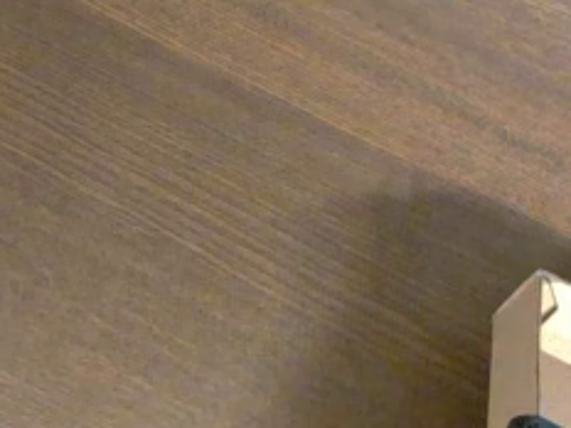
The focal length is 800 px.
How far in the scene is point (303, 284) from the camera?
0.460 metres

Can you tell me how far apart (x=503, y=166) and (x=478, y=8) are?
0.317 ft

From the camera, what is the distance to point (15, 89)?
443mm

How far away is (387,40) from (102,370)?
25.4cm

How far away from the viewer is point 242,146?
46.5 centimetres

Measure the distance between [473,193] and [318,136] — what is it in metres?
0.093

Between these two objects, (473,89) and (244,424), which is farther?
(473,89)

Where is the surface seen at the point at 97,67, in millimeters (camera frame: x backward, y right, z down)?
(-455, -110, -86)

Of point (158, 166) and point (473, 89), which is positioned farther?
point (473, 89)

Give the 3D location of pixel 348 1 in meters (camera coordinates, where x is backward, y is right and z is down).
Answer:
(-0.491, 0.036, -0.128)

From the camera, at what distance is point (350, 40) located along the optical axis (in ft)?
1.602

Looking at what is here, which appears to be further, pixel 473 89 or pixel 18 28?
pixel 473 89

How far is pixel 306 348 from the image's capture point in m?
0.455

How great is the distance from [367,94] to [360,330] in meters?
0.136

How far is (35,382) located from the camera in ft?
1.385

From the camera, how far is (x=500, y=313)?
1.511 ft

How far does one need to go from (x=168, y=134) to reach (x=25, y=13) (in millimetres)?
112

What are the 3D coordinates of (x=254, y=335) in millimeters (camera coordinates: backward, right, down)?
(-450, -19, 67)

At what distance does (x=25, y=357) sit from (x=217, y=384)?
4.17 inches

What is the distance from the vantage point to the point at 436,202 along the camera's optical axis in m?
0.483

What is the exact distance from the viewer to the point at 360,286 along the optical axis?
0.467m
